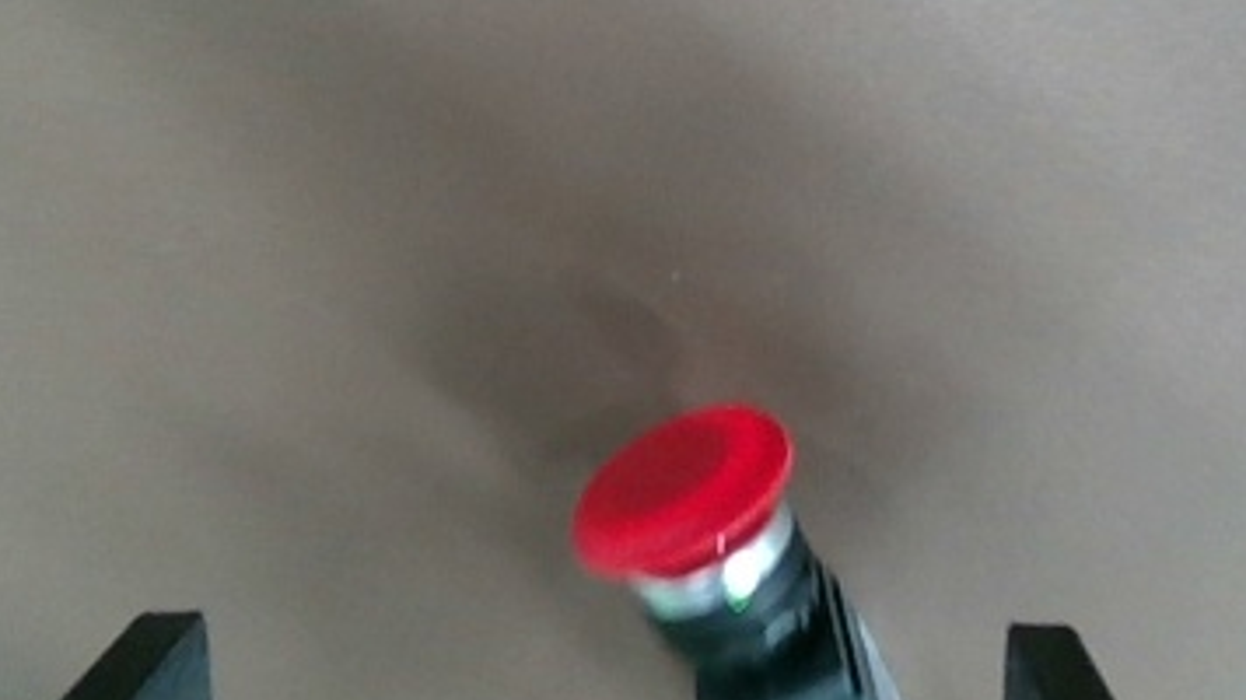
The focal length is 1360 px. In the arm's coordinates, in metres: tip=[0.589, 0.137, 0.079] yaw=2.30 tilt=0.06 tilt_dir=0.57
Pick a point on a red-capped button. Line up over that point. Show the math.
Red-capped button: at (687, 491)
Where the gripper would land: (642, 463)
Error right in the image ≈ 0.007 m
Error up in the image ≈ -0.002 m
Image right, in the arm's axes = (cos(yaw), sin(yaw)) = (cos(2.30), sin(2.30)) = (-0.666, 0.746)
Image up, in the arm's axes = (-sin(yaw), cos(yaw)) = (-0.746, -0.666)
Move = error right × image right + error up × image up = 0.007 × (-0.666, 0.746) + (-0.002) × (-0.746, -0.666) = (-0.003, 0.007) m
New position = tip + move = (0.589, 0.137) + (-0.003, 0.007) = (0.586, 0.144) m
Distance to move = √((-0.003)² + 0.007²) = 0.008 m
Lined up before moving (within 0.02 m)? 0.008 < 0.02, so yes
